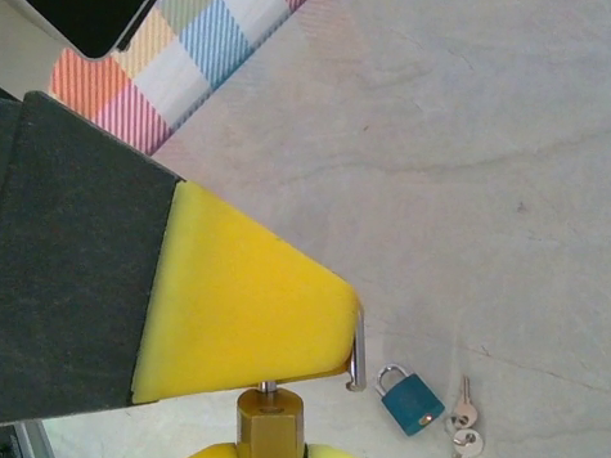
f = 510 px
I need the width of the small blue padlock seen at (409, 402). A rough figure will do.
about 25 millimeters

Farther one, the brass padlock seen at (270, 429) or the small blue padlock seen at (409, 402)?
the small blue padlock

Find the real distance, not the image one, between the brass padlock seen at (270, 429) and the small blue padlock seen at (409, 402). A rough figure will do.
about 205 millimeters

